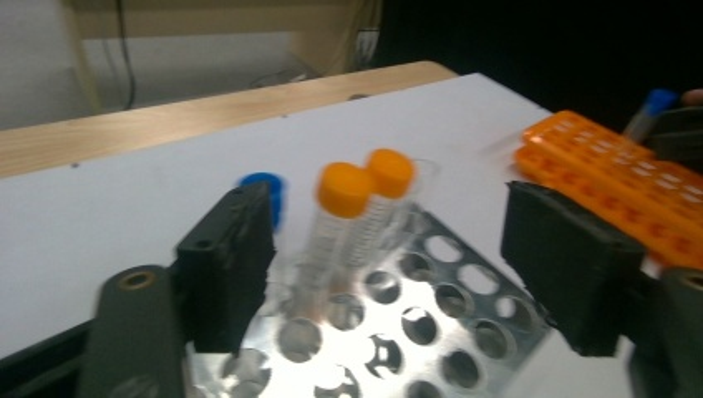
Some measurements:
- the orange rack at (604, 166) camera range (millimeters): 356
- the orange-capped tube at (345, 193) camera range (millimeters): 127
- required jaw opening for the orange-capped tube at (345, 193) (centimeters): 1.9
